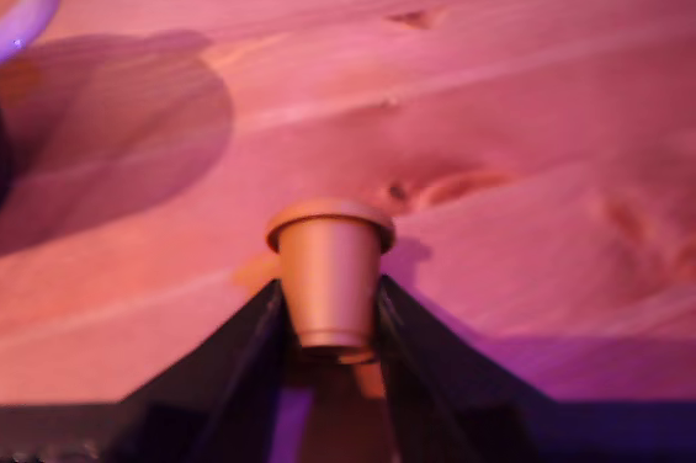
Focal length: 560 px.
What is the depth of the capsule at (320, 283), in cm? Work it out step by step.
Actual size ≈ 3.2 cm
Opposite edges: (308, 347), (337, 199)
Size in the image = √((337 − 308)² + (347 − 199)²) = 151 px
Distance = focal length × actual size ÷ size in the image = 560 × 3.2 ÷ 151 = 11.9 cm
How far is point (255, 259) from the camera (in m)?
0.144
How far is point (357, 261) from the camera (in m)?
0.120
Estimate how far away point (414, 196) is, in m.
0.163
